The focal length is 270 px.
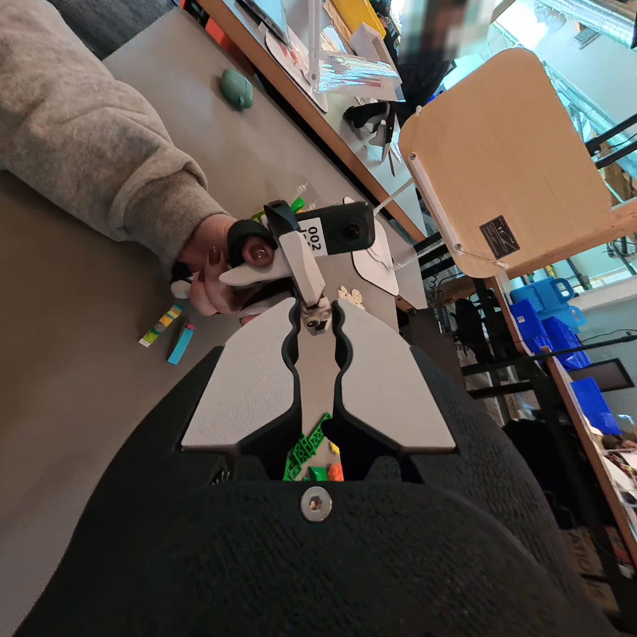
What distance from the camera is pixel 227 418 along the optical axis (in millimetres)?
70

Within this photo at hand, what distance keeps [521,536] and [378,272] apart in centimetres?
57.5

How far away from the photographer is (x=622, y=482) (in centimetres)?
118.3

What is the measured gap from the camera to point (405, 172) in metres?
0.971

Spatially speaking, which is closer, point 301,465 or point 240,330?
point 240,330

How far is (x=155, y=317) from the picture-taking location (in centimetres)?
24.1

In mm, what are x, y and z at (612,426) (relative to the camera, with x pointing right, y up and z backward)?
(1521, -557, -1383)

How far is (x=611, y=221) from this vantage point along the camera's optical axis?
212.8 cm

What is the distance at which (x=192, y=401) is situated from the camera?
7.4cm

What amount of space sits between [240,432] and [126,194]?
0.740 ft

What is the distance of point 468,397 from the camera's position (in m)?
0.076

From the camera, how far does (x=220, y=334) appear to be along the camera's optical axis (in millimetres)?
280

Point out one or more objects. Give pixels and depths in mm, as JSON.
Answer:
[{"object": "table", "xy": [69, 413], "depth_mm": 180}, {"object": "grey sleeve", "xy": [86, 138], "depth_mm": 187}]

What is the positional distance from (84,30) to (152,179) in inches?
66.55

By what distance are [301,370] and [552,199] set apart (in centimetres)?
50.5

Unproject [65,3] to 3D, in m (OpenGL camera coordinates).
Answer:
(-1.064, 1.325, -1.123)

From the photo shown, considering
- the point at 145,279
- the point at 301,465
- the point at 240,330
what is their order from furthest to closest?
the point at 301,465 > the point at 145,279 > the point at 240,330

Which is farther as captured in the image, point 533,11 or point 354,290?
point 533,11
